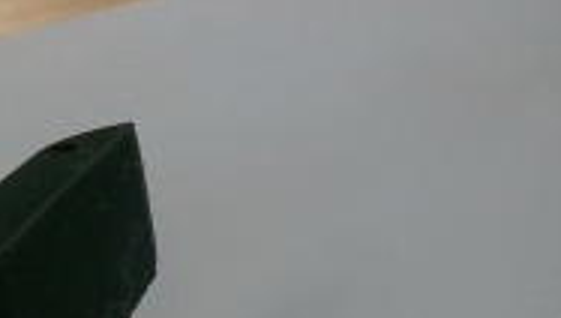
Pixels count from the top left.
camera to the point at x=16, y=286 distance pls Approximately 6.9 centimetres
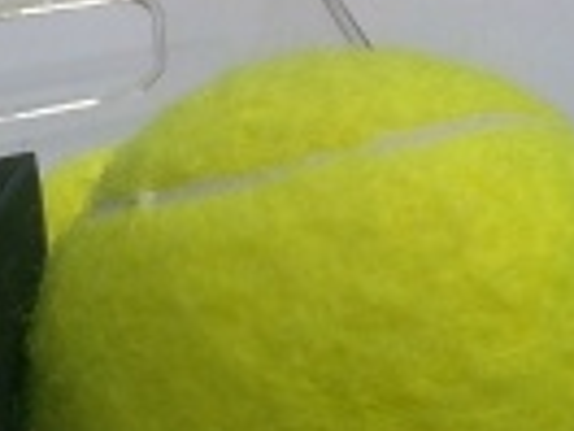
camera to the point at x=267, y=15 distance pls Approximately 25.1 centimetres
